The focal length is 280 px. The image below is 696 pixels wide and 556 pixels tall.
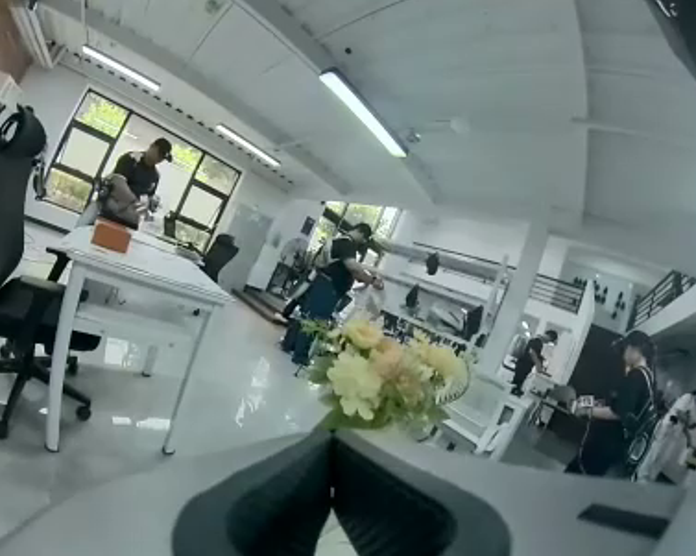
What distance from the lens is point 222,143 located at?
4287mm

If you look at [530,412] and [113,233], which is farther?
[530,412]

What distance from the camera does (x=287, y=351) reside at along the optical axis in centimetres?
330.1

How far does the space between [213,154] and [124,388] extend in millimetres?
4273

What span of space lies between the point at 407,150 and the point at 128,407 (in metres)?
3.03

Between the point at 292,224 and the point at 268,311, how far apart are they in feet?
5.72

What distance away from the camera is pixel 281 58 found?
227.0cm

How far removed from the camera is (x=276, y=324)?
175.76 inches

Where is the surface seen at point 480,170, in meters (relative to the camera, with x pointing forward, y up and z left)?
(2.950, 1.224, -1.520)

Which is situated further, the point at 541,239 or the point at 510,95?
the point at 541,239

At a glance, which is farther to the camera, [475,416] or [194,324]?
[194,324]

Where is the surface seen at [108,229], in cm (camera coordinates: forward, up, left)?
(79.9, 18.6, 86.2)

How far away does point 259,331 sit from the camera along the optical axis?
3.70m

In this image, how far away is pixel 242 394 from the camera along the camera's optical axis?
1841mm

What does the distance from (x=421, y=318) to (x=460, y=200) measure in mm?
1759

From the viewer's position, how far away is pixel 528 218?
9.825ft

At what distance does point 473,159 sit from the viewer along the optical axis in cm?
282.8
